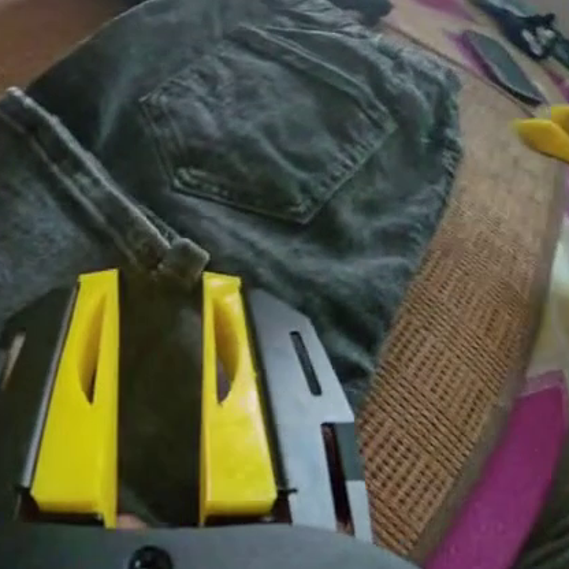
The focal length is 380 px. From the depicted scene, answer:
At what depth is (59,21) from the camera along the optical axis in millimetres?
373

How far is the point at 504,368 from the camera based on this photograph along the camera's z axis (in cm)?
28.8

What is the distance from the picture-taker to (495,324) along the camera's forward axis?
305 millimetres

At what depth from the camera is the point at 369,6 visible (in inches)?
20.97

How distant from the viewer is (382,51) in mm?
368

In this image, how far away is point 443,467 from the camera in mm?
234

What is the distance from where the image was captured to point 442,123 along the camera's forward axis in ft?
1.216
